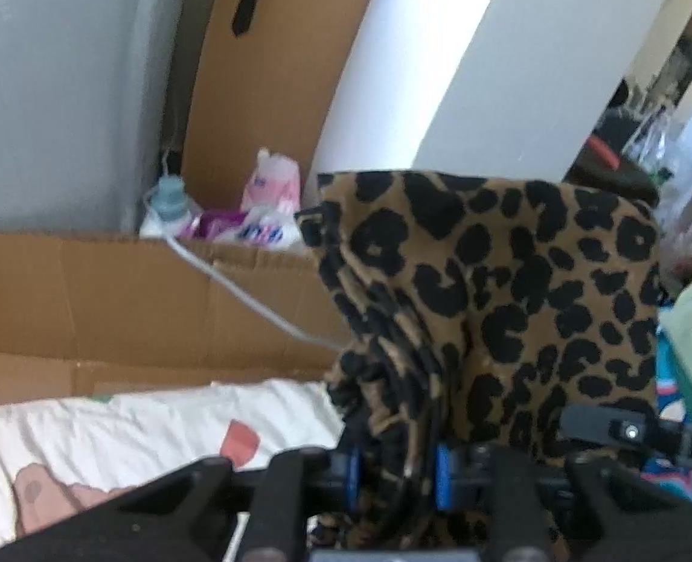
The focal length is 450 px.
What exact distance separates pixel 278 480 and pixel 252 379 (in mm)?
595

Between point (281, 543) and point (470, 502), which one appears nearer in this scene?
point (281, 543)

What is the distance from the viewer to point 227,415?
1.869ft

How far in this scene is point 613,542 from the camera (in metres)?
0.053

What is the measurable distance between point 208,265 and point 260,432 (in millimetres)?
232

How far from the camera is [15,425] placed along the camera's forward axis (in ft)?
1.472

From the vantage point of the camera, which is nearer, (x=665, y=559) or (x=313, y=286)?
(x=665, y=559)

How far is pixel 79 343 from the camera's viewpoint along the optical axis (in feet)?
1.718

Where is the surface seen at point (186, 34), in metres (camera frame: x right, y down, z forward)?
(-0.251, -0.382, 0.589)

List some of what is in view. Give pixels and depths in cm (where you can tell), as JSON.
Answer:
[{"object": "leopard-print cloth", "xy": [520, 308]}, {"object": "cardboard box", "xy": [98, 290], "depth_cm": 48.6}, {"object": "leopard-print garment", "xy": [496, 290]}, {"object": "bed", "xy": [116, 429], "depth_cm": 50.9}]

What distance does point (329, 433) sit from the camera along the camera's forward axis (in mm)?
582

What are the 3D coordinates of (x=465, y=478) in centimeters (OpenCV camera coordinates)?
(2.7, 4.5, 9.3)

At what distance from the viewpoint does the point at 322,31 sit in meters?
0.579

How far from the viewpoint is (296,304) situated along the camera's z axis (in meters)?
0.596

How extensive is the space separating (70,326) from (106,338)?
2.11 inches

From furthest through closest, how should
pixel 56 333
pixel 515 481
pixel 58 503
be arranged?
pixel 56 333 > pixel 58 503 > pixel 515 481

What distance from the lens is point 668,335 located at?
0.438 m

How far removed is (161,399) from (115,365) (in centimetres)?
8.6
